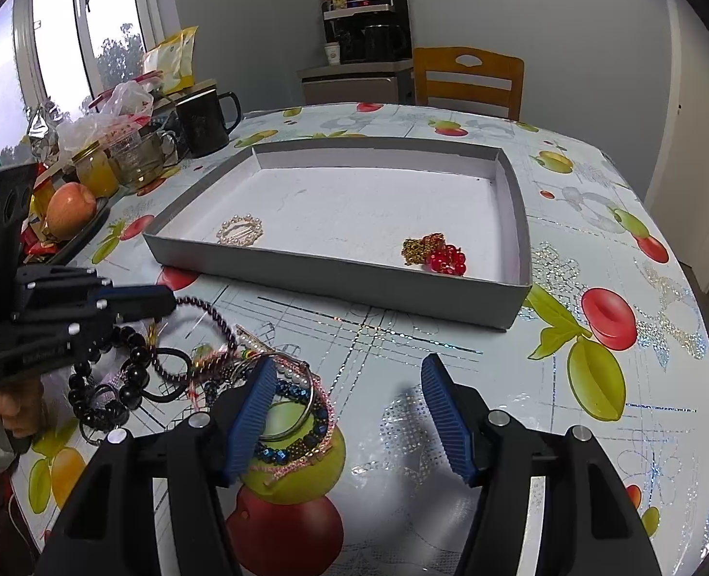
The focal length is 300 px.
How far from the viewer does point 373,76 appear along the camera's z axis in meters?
0.903

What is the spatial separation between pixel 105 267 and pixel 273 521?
12.73 inches

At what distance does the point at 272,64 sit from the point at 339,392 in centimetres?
164.8

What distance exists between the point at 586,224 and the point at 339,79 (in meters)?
1.071

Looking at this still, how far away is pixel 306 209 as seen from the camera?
26.2 cm

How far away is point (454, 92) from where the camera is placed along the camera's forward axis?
0.897 metres

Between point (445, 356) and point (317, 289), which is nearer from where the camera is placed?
point (445, 356)

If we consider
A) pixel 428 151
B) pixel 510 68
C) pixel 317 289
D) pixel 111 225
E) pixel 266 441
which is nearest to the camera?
pixel 266 441

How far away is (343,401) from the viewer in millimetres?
138

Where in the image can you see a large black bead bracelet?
[121,373]

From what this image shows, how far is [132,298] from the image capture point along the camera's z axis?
0.463ft

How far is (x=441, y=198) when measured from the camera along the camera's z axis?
0.823 feet

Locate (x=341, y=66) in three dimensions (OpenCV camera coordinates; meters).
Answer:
(-0.042, -0.845, 0.904)

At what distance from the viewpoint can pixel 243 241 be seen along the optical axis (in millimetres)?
234

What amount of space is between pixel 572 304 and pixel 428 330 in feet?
0.345

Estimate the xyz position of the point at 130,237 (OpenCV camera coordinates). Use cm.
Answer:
(-27.8, -6.4, 29.1)

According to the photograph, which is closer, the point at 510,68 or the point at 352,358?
the point at 352,358

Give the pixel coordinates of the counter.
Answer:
[591, 406]

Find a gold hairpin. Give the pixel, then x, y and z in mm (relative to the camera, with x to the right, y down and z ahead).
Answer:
(257, 344), at (-57, 33, 167)

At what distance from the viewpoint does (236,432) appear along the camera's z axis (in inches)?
2.92
